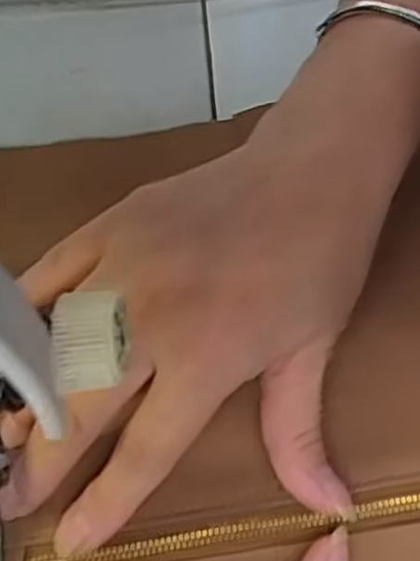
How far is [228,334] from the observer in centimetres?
21.8

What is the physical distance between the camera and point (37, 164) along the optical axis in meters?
0.32

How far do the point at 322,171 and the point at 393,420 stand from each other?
0.10m

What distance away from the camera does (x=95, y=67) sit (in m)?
0.35

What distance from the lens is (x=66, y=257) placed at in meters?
0.26

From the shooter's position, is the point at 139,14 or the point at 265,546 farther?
the point at 139,14

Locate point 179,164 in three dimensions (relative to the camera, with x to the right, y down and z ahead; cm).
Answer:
(-1.3, -5.2, 32.1)

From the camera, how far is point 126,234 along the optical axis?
0.780ft

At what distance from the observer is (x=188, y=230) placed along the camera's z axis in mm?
229

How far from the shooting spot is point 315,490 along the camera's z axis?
0.783ft

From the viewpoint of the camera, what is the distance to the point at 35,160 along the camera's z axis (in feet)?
1.06

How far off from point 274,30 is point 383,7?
4.20 inches

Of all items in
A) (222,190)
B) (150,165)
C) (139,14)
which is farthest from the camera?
(139,14)

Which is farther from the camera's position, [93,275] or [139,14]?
[139,14]

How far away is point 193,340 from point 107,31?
8.09 inches

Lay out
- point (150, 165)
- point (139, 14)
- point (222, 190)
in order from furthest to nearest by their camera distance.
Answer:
point (139, 14) → point (150, 165) → point (222, 190)

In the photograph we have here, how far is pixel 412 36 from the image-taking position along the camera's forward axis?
0.25m

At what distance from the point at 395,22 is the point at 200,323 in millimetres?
138

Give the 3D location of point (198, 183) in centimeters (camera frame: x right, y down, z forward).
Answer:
(-0.4, -3.3, 24.3)

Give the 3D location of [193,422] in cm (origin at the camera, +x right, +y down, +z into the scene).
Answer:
(-0.4, 4.3, 22.7)

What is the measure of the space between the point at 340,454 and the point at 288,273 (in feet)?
0.25

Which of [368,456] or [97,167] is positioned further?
[97,167]
